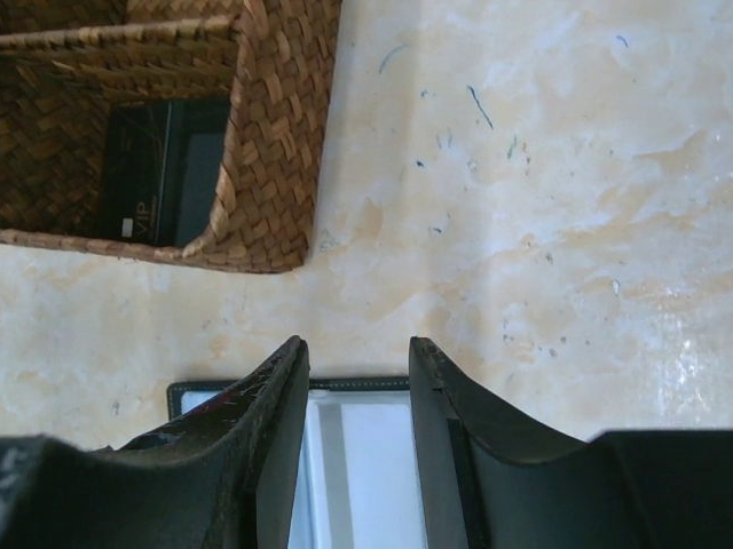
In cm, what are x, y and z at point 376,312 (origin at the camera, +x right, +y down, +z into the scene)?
(0.5, 1.9, 25.0)

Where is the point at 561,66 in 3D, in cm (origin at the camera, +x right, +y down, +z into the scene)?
(9.0, -9.5, 22.5)

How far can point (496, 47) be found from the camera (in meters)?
0.24

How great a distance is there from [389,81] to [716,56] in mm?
144

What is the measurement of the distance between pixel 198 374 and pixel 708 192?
0.882 ft

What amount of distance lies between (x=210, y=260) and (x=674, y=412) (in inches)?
7.97

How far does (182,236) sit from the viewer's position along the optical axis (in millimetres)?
285

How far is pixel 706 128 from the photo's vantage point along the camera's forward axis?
20.4 centimetres

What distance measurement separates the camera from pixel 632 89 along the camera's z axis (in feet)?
0.70

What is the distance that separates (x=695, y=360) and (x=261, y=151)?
7.85 inches

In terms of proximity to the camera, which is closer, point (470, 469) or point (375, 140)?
point (470, 469)

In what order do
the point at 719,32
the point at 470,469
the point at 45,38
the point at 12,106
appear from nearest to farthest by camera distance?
the point at 470,469 → the point at 719,32 → the point at 45,38 → the point at 12,106

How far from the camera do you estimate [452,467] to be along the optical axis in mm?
74

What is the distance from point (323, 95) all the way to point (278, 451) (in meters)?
0.20

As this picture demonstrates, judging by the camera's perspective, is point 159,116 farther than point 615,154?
Yes

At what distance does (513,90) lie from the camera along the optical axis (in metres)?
0.23

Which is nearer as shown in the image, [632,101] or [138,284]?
[632,101]

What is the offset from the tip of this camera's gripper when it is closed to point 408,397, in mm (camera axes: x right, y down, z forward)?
(22, 37, 85)

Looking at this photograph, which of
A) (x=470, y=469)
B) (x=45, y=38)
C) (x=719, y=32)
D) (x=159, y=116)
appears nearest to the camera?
(x=470, y=469)

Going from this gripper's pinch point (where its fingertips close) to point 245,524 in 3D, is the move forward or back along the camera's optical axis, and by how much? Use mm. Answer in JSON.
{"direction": "back", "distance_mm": 78}

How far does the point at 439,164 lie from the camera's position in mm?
243

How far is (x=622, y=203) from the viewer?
0.701 feet

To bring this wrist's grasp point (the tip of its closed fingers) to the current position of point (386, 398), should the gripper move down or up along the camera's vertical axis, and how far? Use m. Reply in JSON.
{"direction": "down", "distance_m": 0.038}

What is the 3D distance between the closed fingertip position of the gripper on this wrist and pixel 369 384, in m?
0.10

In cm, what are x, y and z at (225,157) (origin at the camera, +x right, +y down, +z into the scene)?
(-5.3, -4.4, 18.6)

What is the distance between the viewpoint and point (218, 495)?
58 millimetres
